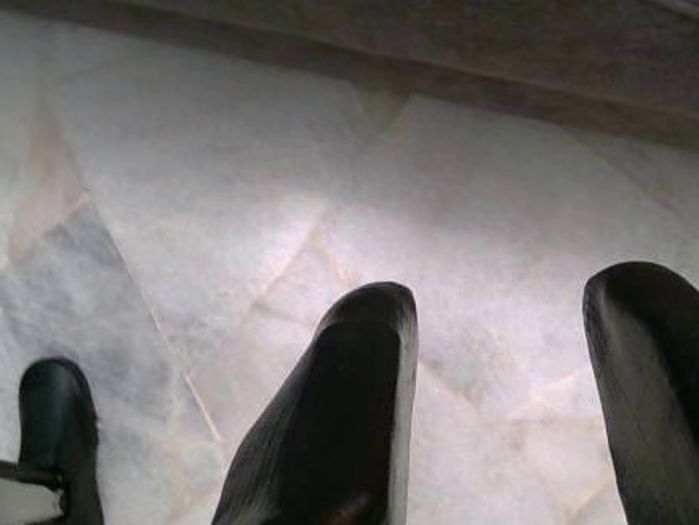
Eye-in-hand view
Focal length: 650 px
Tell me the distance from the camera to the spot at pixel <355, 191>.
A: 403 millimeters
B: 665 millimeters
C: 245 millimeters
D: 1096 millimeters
B
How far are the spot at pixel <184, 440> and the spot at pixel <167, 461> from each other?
27 millimeters.
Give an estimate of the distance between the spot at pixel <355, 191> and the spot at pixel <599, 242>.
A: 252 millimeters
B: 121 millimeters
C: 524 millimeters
A
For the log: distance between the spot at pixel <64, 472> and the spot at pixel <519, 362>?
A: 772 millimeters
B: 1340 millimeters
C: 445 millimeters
C
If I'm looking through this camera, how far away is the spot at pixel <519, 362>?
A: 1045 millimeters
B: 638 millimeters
B
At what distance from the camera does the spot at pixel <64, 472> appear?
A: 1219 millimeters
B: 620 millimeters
B
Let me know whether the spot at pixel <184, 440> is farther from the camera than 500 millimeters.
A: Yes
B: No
A
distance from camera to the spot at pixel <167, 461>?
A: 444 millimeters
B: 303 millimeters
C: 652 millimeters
C
